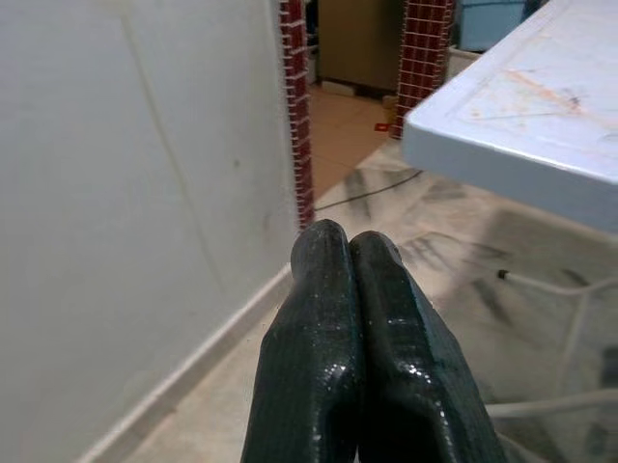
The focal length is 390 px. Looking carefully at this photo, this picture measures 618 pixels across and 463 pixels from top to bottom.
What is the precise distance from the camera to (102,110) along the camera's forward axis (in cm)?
55.3

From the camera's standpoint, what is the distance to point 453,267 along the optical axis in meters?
1.165

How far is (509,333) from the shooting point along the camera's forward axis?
0.984 m

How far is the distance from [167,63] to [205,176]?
0.692ft

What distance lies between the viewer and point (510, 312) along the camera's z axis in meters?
1.033

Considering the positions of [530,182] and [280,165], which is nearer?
[530,182]

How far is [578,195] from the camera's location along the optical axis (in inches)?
11.12

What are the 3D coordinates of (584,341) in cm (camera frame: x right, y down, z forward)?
(67.4, 28.0, 95.5)

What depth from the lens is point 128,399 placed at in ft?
2.572

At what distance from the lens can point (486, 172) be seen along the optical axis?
1.041 feet

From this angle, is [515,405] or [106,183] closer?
[106,183]

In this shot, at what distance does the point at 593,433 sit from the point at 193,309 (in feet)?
2.904

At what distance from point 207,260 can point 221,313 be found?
166mm

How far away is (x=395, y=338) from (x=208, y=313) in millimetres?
884

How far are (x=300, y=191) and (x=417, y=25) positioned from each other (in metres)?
0.913

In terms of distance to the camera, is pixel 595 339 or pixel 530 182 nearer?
pixel 530 182

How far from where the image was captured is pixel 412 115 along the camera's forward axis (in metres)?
0.352

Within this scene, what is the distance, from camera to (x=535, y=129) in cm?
32.6

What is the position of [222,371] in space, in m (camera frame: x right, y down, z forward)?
(-0.211, 0.350, 0.948)

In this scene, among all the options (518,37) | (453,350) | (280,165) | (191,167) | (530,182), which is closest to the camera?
(453,350)

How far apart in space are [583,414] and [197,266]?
88.6 centimetres

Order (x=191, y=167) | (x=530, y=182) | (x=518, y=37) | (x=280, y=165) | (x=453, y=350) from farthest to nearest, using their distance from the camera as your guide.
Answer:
(x=280, y=165), (x=191, y=167), (x=518, y=37), (x=530, y=182), (x=453, y=350)

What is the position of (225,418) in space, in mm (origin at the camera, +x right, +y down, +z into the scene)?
(-187, 424, 868)
